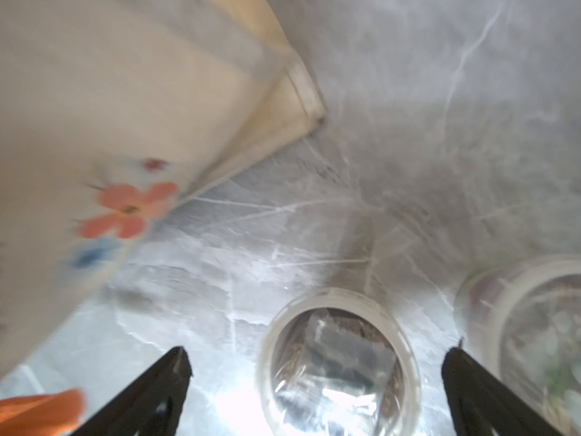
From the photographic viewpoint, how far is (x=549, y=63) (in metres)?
0.15

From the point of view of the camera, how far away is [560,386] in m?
0.09

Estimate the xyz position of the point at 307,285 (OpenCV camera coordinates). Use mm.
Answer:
(12, 42, 180)

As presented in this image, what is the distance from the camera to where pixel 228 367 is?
192mm

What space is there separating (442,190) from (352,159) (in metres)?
0.06

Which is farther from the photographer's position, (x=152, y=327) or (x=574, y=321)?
(x=152, y=327)

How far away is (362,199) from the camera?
17.3 centimetres

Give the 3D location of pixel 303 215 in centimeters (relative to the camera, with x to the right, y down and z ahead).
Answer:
(1.0, -0.2, 18.4)

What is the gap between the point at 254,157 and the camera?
19.2 centimetres

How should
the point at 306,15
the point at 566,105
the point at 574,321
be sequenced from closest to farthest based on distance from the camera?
1. the point at 574,321
2. the point at 566,105
3. the point at 306,15

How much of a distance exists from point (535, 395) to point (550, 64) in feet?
0.56

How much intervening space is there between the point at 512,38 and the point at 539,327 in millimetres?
164

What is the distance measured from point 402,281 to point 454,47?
14.7 centimetres

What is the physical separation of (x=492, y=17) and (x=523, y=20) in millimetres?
18

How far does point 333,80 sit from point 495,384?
17.9 centimetres

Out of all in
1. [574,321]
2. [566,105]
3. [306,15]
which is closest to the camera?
[574,321]

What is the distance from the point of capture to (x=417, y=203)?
0.534ft

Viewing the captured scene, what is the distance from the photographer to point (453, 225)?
0.511 ft

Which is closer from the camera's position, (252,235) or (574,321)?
(574,321)

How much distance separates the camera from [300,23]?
0.644ft

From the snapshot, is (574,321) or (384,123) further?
(384,123)

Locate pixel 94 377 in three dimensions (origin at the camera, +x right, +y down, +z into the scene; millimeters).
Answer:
(-151, 116, 224)

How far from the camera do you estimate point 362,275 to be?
0.556 ft
